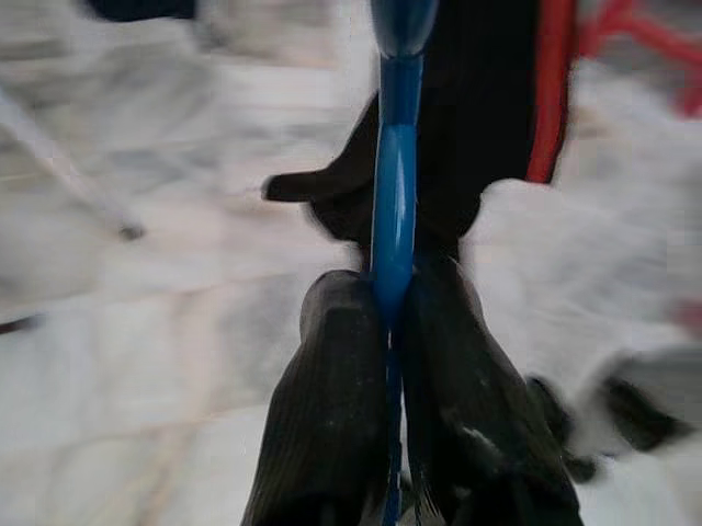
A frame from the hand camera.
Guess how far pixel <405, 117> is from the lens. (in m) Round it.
0.09 metres
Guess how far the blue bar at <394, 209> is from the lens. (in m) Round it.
0.09 metres
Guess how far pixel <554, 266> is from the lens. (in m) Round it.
0.94 metres
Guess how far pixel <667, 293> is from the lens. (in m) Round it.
0.92 metres
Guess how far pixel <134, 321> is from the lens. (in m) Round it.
0.89 metres
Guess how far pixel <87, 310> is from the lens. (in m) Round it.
0.90 metres
